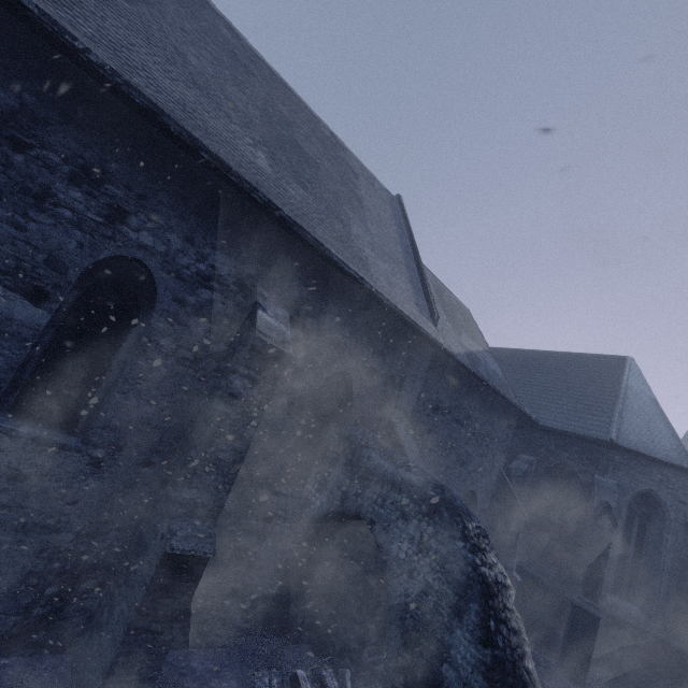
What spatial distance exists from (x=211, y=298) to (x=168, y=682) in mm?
5431

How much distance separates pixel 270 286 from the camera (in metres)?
6.32

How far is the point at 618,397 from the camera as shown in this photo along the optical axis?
13875mm

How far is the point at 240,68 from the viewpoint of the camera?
8500mm

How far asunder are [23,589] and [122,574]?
1.11 meters

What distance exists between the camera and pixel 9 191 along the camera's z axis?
13.8 ft

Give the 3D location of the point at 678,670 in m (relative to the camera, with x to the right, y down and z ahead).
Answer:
(9.57, 9.33, 9.84)

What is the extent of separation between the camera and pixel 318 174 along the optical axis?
28.7 ft

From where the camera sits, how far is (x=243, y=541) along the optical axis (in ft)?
20.4

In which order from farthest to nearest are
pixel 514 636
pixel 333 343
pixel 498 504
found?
pixel 498 504 > pixel 333 343 > pixel 514 636

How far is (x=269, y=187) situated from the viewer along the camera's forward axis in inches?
250

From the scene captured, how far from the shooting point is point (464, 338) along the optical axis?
12438 mm

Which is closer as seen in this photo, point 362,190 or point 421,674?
point 421,674

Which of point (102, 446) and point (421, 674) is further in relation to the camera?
point (102, 446)

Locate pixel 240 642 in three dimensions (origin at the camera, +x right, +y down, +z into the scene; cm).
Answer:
(-184, 528, 609)

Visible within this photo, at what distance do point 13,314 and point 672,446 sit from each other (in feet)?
60.0

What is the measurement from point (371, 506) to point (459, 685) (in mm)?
2373

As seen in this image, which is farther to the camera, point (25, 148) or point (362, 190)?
point (362, 190)

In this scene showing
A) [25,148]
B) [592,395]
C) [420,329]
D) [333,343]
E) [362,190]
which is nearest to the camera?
[25,148]

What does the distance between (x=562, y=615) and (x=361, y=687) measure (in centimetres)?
831

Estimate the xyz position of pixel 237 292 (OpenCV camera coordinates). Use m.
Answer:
(-1.85, -0.88, 5.95)

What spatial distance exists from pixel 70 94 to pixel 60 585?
259 inches

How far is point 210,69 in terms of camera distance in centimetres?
715
